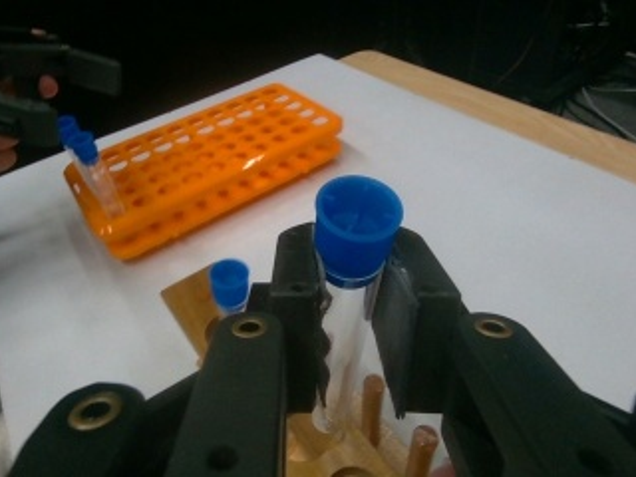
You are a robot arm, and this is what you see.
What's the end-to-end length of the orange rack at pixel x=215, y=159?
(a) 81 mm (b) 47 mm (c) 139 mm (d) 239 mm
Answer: (d) 239 mm
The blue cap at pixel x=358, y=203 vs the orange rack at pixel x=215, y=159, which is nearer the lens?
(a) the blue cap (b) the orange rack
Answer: (a) the blue cap
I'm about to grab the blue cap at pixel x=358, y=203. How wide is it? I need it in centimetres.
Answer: 1.3 cm
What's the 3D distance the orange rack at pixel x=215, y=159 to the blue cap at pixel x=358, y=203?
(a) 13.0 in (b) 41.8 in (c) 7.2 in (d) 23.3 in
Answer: (a) 13.0 in
